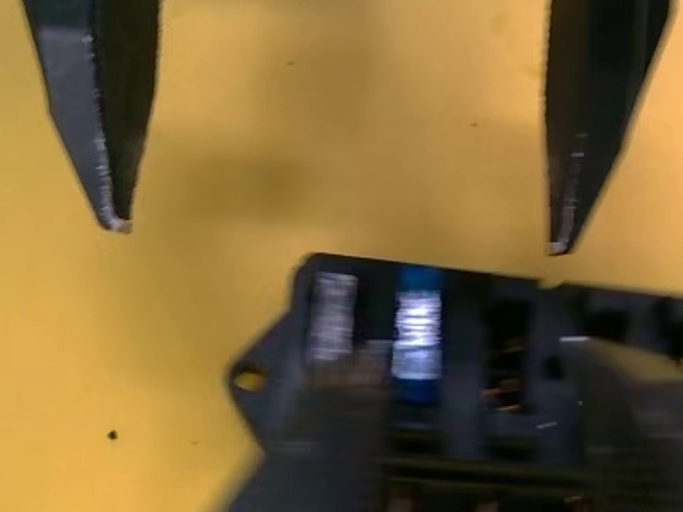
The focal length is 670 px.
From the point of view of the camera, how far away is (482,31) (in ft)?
0.608

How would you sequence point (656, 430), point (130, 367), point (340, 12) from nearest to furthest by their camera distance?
point (656, 430) < point (130, 367) < point (340, 12)

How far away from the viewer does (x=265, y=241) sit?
0.490 feet

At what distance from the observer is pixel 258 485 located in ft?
0.214

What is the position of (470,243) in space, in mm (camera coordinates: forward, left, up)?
(153, -29, 3)

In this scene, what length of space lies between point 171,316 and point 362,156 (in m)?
0.058

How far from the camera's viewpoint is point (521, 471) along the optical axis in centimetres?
10.2

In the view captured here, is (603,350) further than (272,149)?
No

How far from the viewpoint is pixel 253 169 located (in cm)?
15.8

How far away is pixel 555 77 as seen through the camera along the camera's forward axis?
11.7cm

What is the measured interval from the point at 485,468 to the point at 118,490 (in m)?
0.068

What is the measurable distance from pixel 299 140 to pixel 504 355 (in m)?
0.074

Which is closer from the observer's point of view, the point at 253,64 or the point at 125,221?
the point at 125,221

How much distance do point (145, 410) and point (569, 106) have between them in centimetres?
9.5

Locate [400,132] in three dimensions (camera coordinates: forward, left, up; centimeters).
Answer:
(16.8, -1.5, 3.0)

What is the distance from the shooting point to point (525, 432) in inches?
4.09

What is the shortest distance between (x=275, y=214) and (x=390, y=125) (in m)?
0.038

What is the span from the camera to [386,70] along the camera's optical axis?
177 mm

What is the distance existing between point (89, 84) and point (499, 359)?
0.263 ft

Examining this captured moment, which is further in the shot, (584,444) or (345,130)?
(345,130)

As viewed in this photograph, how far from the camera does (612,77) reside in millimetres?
104

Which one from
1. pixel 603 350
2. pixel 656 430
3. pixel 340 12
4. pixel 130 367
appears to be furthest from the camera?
pixel 340 12

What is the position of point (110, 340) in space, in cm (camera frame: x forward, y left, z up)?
(13.8, 4.5, -1.7)
